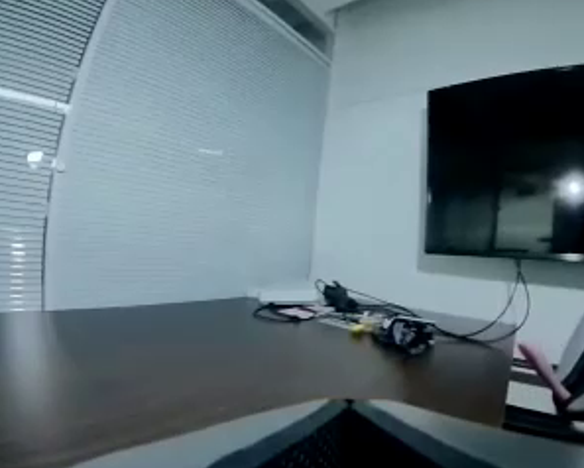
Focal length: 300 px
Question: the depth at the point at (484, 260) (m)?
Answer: About 1.041 metres.

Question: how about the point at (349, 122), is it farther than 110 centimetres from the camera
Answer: Yes.

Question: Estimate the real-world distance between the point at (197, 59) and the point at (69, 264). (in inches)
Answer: Estimated: 37.8 inches.

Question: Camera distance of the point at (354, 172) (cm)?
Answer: Close to 161.5 centimetres.

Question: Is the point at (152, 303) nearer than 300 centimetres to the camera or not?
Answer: Yes.

